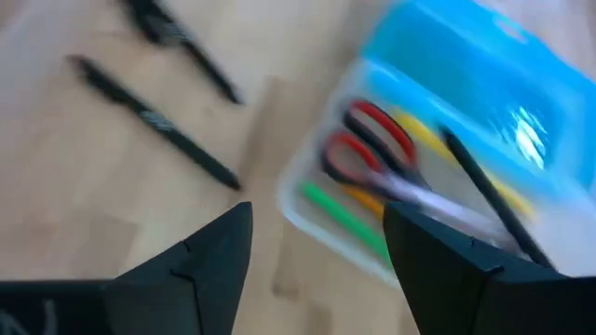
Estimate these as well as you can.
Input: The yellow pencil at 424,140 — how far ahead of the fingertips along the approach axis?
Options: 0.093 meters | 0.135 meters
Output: 0.135 meters
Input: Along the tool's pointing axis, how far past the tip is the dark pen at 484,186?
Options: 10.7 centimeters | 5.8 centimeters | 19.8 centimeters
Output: 10.7 centimeters
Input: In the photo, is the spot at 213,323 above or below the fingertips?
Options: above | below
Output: below
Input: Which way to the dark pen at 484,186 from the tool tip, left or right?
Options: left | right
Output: right
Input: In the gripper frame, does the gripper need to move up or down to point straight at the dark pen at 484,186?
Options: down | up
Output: down
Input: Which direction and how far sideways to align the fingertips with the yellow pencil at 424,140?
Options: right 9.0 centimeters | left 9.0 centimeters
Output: right 9.0 centimeters
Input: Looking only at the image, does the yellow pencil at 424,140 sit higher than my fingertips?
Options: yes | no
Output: yes
